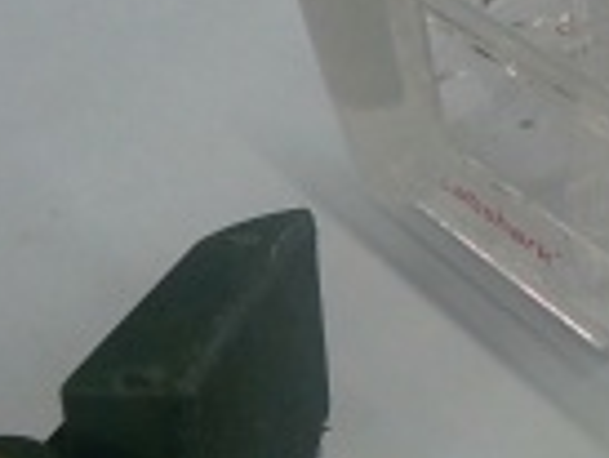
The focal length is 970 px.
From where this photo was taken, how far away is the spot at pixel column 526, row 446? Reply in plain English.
That's 0.202 meters.
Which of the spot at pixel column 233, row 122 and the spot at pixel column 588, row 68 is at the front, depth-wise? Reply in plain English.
The spot at pixel column 588, row 68, it seems.
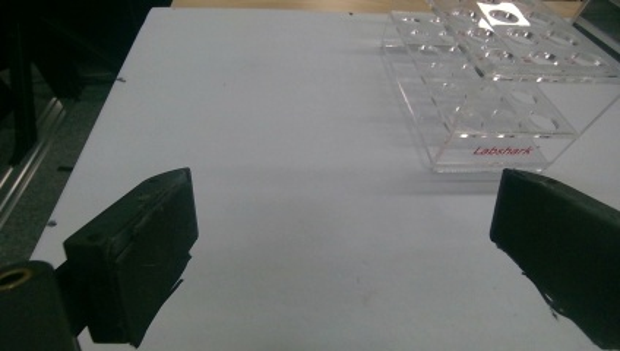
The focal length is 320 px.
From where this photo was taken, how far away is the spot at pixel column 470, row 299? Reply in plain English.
That's 0.151 meters.
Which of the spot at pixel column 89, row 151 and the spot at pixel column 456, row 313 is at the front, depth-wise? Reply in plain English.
The spot at pixel column 456, row 313, it seems.
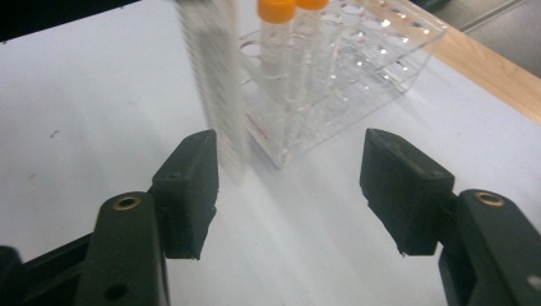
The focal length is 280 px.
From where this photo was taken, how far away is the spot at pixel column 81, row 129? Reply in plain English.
That's 0.242 meters.
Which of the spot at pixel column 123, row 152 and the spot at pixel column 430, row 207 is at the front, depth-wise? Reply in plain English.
The spot at pixel column 430, row 207, it seems.
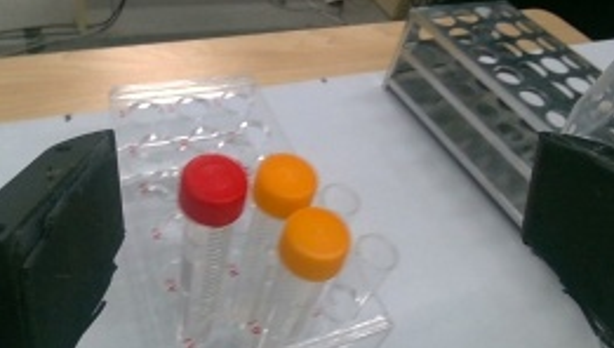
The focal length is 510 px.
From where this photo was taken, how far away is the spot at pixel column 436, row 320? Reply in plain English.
That's 0.288 meters.
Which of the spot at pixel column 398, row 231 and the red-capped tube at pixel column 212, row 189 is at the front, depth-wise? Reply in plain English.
The red-capped tube at pixel column 212, row 189, it seems.
